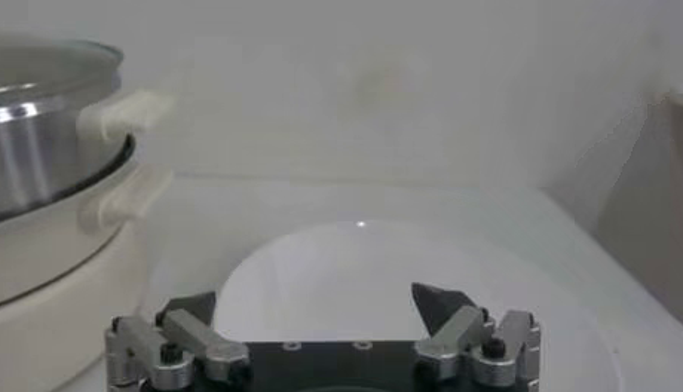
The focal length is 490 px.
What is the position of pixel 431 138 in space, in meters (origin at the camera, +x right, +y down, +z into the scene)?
(0.125, -0.081, 0.709)

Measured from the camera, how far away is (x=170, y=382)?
0.139m

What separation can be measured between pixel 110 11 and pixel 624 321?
680mm

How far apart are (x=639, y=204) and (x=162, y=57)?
721 millimetres

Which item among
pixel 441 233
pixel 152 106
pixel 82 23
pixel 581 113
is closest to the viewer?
pixel 152 106

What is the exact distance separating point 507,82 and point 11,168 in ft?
1.984

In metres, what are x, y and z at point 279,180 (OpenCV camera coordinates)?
(-0.093, -0.023, 0.718)

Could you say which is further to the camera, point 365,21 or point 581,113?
point 581,113

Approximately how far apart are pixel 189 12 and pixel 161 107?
330 millimetres

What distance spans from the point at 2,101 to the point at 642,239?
0.847 m

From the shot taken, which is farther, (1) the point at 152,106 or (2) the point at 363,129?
(2) the point at 363,129

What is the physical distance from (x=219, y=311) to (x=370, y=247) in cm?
19.0

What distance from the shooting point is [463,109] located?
69.4 cm

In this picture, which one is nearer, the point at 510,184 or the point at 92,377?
the point at 92,377

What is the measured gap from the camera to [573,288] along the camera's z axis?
0.513 m

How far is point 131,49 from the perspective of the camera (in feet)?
2.081

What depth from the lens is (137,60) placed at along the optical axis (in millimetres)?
640

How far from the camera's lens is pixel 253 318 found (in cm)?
40.4

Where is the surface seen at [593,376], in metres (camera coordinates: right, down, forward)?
(0.182, 0.132, 0.378)

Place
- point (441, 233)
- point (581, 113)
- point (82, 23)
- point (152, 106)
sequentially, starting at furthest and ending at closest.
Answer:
point (581, 113), point (82, 23), point (441, 233), point (152, 106)

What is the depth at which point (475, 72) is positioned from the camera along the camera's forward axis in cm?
67.4

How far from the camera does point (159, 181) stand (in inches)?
14.56

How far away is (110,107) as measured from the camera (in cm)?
30.6
